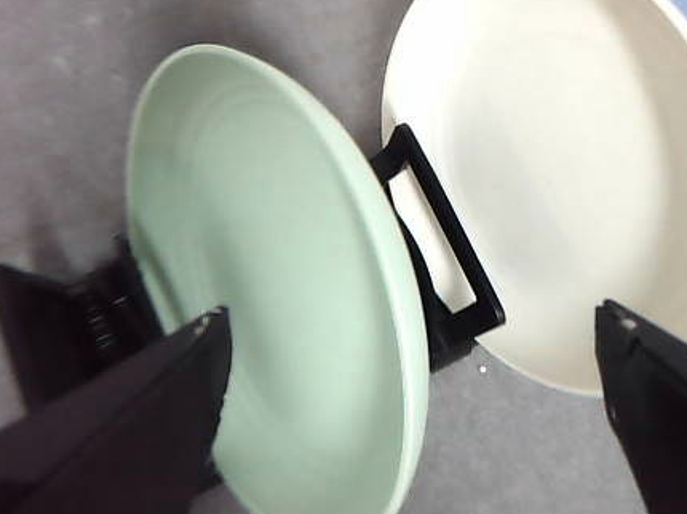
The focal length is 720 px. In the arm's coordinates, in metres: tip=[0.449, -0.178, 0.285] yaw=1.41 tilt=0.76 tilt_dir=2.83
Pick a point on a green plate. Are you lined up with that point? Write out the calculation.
Green plate: pixel (262, 216)
Spot straight below the gripper: (360, 403)
Offset right in the image ≈ -0.042 m
Offset up in the image ≈ 0.077 m
Image right, in the arm's axes = (cos(yaw), sin(yaw)) = (cos(1.41), sin(1.41)) = (0.160, 0.987)
Image up, in the arm's axes = (-sin(yaw), cos(yaw)) = (-0.987, 0.160)
Move = offset right × image right + offset up × image up = -0.042 × (0.160, 0.987) + 0.077 × (-0.987, 0.160) = (-0.083, -0.029) m
Target = tip + move = (0.449, -0.178) + (-0.083, -0.029) = (0.366, -0.207) m
Distance to move = √((-0.083)² + (-0.029)²) = 0.088 m
Lined up (within 0.02 m)? 0.088 ≥ 0.02, so no
